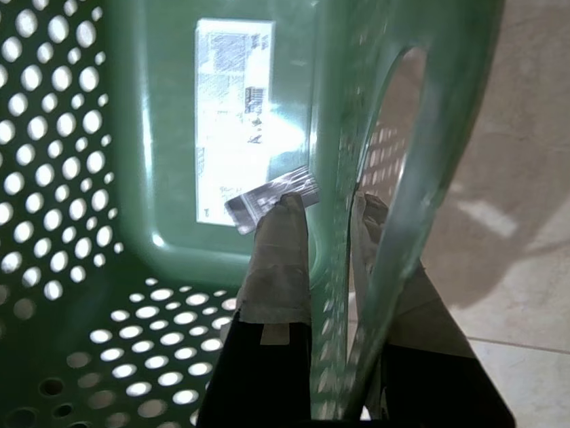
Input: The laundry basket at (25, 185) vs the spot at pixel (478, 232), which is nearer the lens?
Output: laundry basket at (25, 185)
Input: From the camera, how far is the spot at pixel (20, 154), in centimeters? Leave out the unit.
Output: 27.1
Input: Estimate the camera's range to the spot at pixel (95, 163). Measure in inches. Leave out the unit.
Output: 13.5
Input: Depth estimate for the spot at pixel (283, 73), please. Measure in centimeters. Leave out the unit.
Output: 35.6
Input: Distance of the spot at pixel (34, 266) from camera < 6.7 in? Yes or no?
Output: no
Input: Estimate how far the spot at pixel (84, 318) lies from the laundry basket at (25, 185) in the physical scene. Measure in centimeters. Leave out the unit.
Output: 10.4
